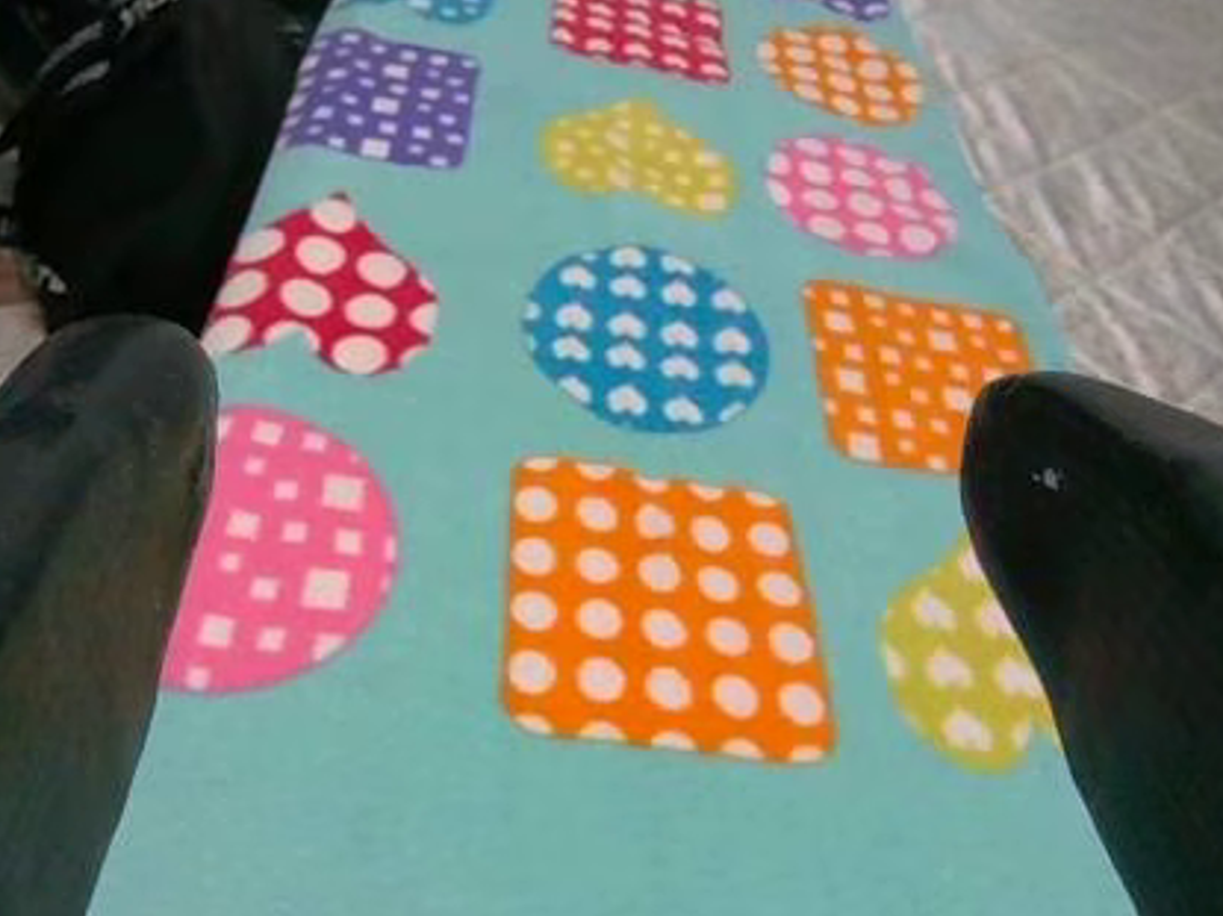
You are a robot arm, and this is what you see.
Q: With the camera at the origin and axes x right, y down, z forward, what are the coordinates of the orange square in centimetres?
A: (5.8, 11.8, 51.4)
